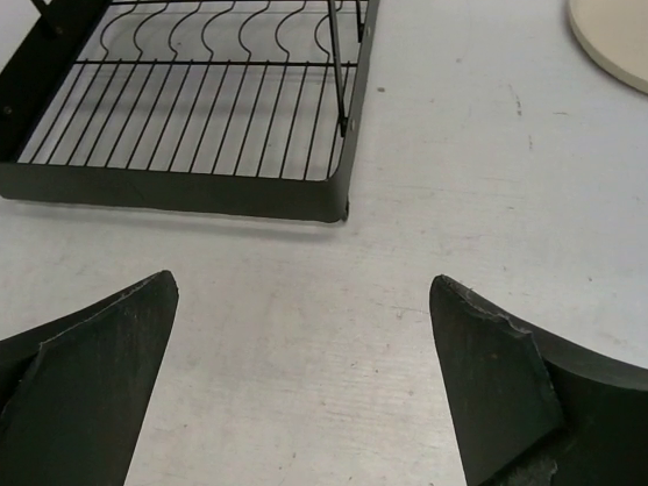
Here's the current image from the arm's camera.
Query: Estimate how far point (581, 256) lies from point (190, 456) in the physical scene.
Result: That's roughly 11.1 inches.
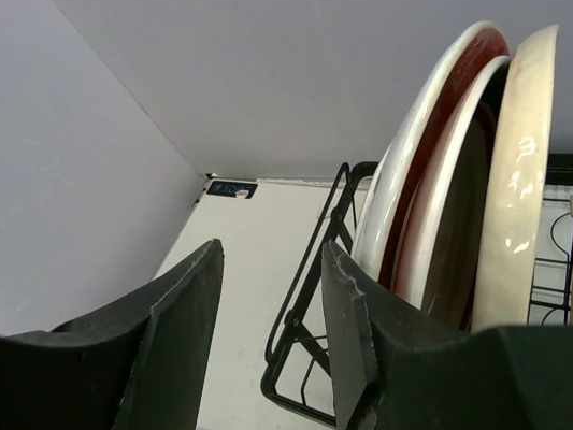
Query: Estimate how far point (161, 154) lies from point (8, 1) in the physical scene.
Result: That's roughly 12.7 inches.
